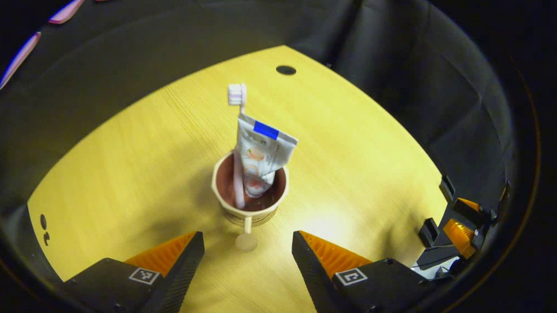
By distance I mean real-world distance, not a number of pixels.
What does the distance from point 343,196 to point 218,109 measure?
306 mm

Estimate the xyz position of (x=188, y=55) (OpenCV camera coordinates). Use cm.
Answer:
(-19.4, -27.2, 30.9)

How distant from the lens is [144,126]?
11.47 inches

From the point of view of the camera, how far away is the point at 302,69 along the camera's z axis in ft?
1.451

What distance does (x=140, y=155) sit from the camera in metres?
0.261

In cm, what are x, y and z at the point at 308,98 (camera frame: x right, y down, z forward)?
(7.3, -14.9, 38.5)

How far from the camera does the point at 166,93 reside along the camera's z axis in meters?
0.340

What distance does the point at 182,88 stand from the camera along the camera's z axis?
1.153 ft

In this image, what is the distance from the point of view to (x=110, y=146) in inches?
9.97

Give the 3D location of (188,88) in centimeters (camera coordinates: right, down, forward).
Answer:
(-20.6, -18.6, 35.2)

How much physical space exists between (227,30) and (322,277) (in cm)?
50.2

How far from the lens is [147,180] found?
0.244 meters

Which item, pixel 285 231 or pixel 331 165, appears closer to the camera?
pixel 285 231

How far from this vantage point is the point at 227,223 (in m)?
0.242

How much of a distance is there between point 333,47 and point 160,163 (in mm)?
816

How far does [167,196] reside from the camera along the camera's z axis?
0.786ft

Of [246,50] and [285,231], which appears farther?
[246,50]

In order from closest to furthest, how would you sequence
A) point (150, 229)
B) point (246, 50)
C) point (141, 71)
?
point (150, 229) < point (141, 71) < point (246, 50)

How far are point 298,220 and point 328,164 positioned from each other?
0.126m

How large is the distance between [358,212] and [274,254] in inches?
6.54

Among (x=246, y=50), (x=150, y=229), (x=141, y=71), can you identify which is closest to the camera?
(x=150, y=229)

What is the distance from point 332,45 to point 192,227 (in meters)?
0.876

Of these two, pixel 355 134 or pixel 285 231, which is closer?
pixel 285 231
